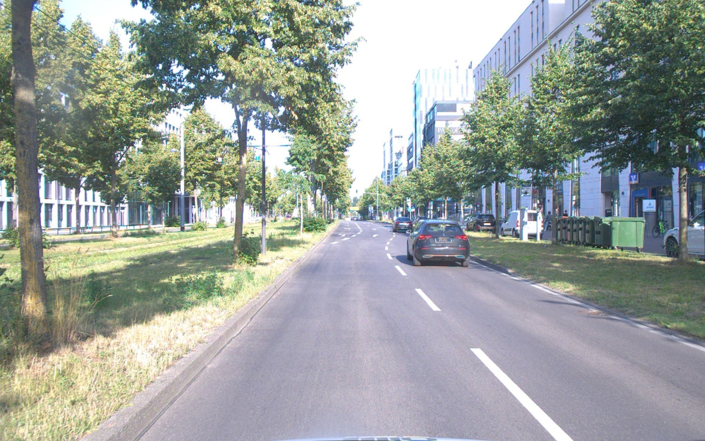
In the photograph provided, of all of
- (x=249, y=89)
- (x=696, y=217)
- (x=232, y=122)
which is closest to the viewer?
(x=249, y=89)

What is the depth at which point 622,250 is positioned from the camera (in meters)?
20.6

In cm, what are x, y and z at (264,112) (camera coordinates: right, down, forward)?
(-227, -241, 1432)

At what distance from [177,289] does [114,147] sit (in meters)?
26.0

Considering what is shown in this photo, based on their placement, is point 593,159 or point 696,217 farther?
point 696,217

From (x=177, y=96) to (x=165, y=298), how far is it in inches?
228

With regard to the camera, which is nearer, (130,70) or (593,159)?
(130,70)

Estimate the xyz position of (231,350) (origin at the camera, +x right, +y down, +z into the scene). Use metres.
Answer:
(-1.45, 1.46, 6.79)

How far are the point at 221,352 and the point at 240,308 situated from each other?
2.23 m

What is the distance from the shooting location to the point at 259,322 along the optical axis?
866 cm

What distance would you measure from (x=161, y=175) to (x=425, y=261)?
3288 centimetres

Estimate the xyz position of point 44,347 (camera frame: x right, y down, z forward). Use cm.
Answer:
(-287, 114, 543)

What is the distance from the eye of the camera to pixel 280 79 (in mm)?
14270

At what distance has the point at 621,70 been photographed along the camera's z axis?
16.9m

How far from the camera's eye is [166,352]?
5.77 metres

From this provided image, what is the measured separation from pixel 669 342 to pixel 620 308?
282cm

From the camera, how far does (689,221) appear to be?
15.9 meters

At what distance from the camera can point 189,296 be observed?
376 inches

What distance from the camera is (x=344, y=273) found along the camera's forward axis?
15852 millimetres

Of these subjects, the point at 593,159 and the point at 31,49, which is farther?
the point at 593,159

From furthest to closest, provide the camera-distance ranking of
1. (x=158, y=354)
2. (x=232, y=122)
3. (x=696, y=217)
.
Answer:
(x=696, y=217)
(x=232, y=122)
(x=158, y=354)

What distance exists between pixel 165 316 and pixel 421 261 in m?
11.4

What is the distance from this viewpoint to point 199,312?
26.5 feet
